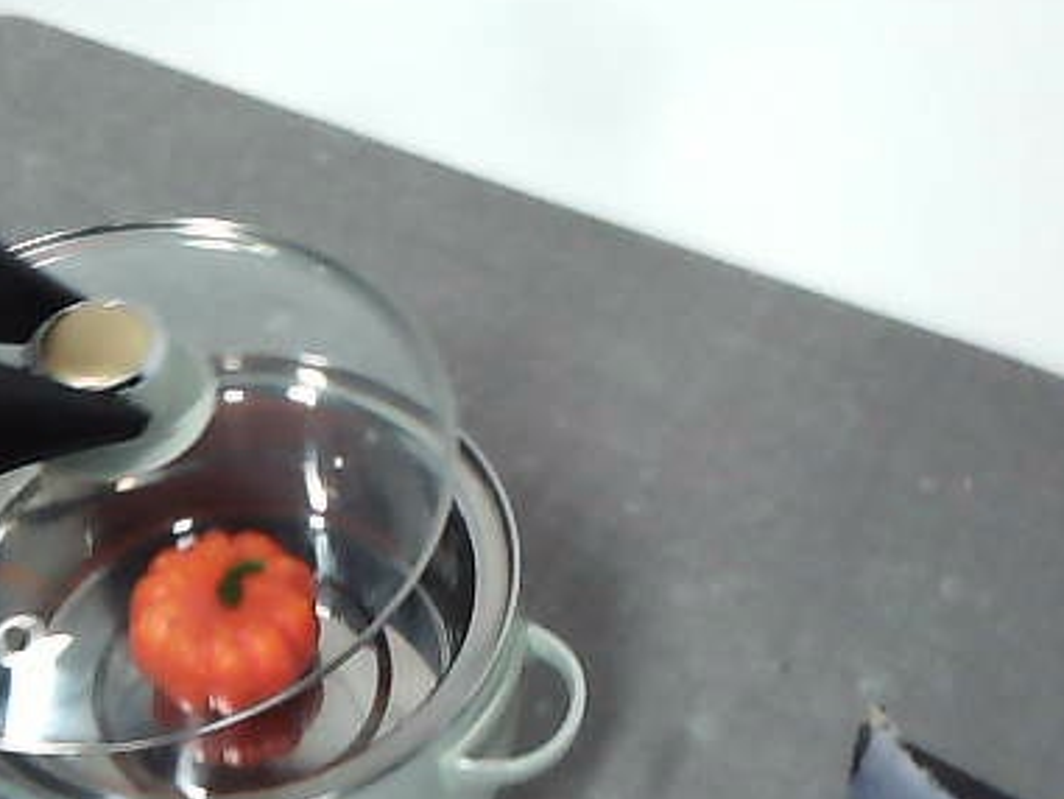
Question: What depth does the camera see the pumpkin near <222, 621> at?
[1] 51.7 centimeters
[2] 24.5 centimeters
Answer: 1

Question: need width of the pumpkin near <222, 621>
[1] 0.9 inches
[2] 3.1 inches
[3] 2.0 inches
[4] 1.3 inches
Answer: 2

